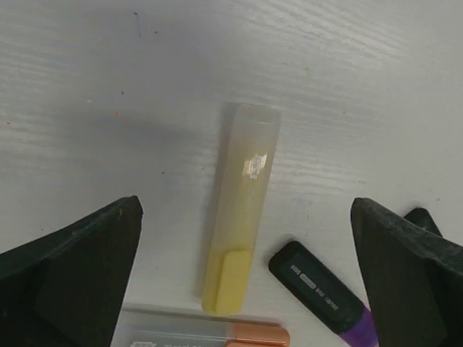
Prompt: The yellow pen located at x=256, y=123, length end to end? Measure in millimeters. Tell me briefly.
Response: Around 115 mm long.

